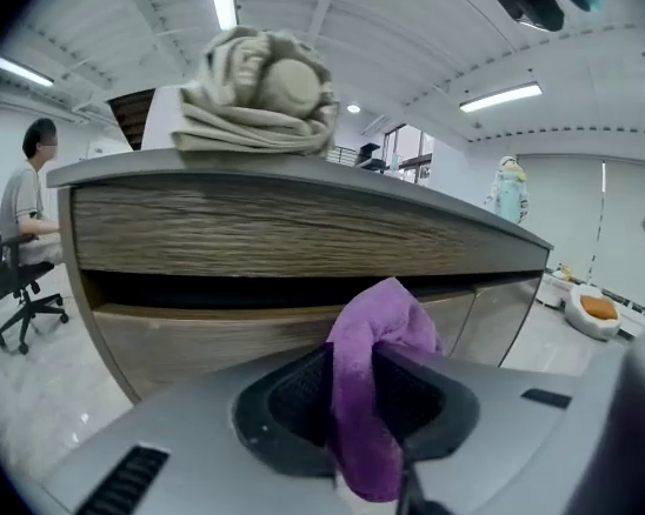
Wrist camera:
From the look of it, the wood-grain cabinet doors at (191, 340) are 10 centimetres from the camera.
From the look of it, the cloth at (353, 381) is 8 centimetres from the camera.
From the look of it, the surface at (376, 189) is 10 centimetres from the camera.
From the look of it, the surface at (456, 302) is 16 centimetres from the camera.
From the look of it, the surface at (474, 167) is 287 centimetres from the camera.
From the look of it, the surface at (353, 174) is 9 centimetres from the camera.
Between the surface at (219, 336) and the surface at (474, 134), the one that lies farther from the camera is the surface at (474, 134).
The 3D distance between the surface at (474, 167) and the wood-grain cabinet doors at (191, 340) comes to 489 centimetres.
